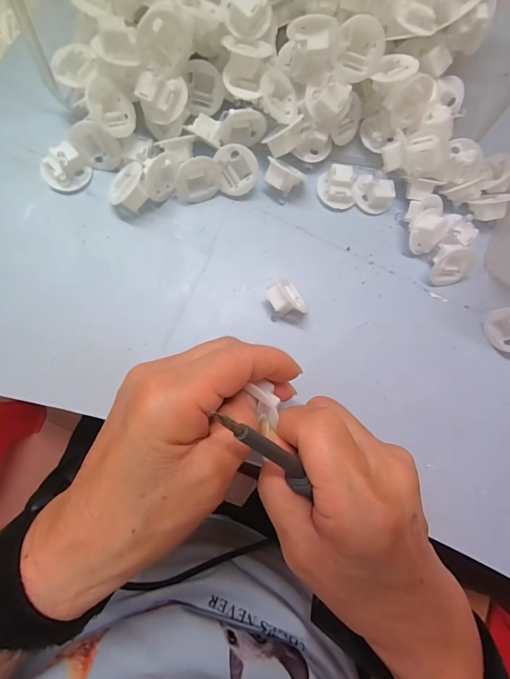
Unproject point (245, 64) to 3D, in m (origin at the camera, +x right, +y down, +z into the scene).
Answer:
(-0.006, -0.180, 0.227)

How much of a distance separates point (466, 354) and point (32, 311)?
31.2 centimetres

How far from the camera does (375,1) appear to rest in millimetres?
215

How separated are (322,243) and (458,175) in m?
0.11

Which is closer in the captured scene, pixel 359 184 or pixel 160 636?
pixel 160 636

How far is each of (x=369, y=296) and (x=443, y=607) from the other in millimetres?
186

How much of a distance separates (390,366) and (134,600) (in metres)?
0.25

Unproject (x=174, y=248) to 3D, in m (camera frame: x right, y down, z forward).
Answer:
(-0.058, -0.066, 0.250)

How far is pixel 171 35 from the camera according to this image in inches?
8.30

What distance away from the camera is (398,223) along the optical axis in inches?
10.68

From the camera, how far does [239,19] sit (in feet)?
0.72

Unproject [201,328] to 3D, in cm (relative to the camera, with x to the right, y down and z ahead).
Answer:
(-3.8, -0.8, 24.5)

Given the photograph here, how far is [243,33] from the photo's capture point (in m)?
0.23

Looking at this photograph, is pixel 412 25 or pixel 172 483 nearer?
pixel 172 483

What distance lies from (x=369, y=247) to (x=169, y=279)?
15.2cm

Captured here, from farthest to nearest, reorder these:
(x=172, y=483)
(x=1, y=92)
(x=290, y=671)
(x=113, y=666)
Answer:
1. (x=1, y=92)
2. (x=290, y=671)
3. (x=113, y=666)
4. (x=172, y=483)

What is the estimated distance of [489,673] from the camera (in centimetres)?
16.0

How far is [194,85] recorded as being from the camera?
0.25m

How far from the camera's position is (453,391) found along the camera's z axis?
10.00 inches

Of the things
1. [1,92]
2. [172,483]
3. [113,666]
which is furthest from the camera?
[1,92]

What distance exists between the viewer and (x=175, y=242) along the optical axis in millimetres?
250

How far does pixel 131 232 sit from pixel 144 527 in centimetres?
19.5

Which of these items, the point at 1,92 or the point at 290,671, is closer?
the point at 290,671
